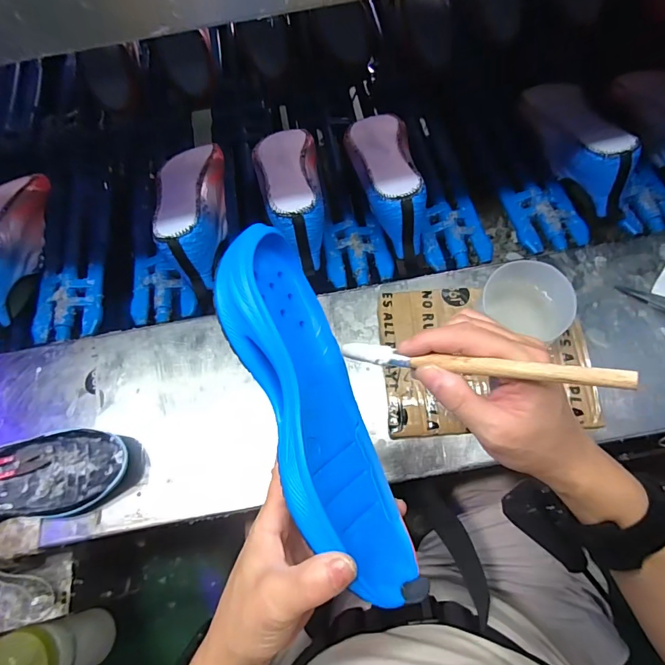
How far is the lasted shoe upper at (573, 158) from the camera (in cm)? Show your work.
Edge pixels: (523, 91), (624, 188)
Actual size parallel to the image plane ≈ 19.9 cm
Size in pixels = √((624 - 523)² + (188 - 91)²) = 140 px
Focal length ≈ 410 px
Depth = focal length · actual size / size in pixels = 410 · 19.9 / 140 = 58.3 cm
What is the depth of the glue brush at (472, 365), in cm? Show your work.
Edge pixels: (341, 352), (638, 382)
Actual size parallel to the image plane ≈ 19.0 cm
Size in pixels = √((638 - 341)² + (382 - 352)²) = 299 px
Depth = focal length · actual size / size in pixels = 410 · 19.0 / 299 = 26.1 cm
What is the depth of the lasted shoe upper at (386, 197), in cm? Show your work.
Edge pixels: (367, 117), (416, 261)
Actual size parallel to the image plane ≈ 21.3 cm
Size in pixels = √((416 - 367)² + (261 - 117)²) = 152 px
Depth = focal length · actual size / size in pixels = 410 · 21.3 / 152 = 57.5 cm
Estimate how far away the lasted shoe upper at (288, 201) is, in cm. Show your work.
Edge pixels: (285, 130), (308, 275)
Actual size parallel to the image plane ≈ 20.4 cm
Size in pixels = √((308 - 285)² + (275 - 130)²) = 147 px
Depth = focal length · actual size / size in pixels = 410 · 20.4 / 147 = 56.9 cm
